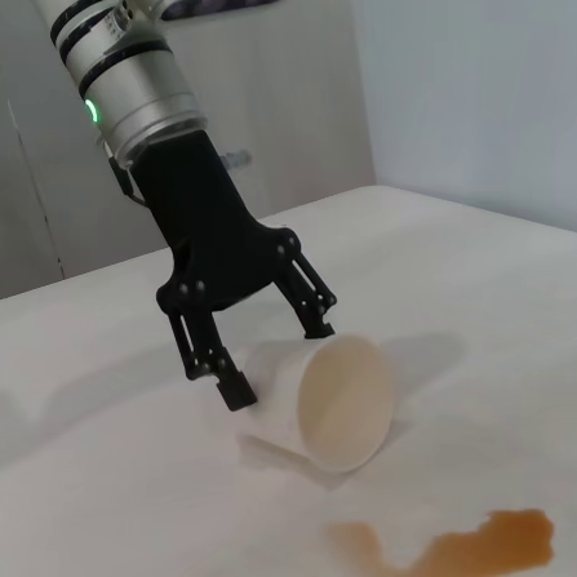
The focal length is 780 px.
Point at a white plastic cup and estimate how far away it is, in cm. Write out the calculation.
Pixel: (325, 408)
Edges: (257, 404), (394, 404)
Size in pixels = 394 - 257 = 137 px
Physical size ≈ 7.4 cm
Distance from the camera = focal length × physical size / size in pixels = 780 × 7.4 / 137 = 42.1 cm
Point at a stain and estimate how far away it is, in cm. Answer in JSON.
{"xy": [511, 544], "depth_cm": 33.4}
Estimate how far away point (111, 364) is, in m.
0.580
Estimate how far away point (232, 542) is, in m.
0.369
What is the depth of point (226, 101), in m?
1.429
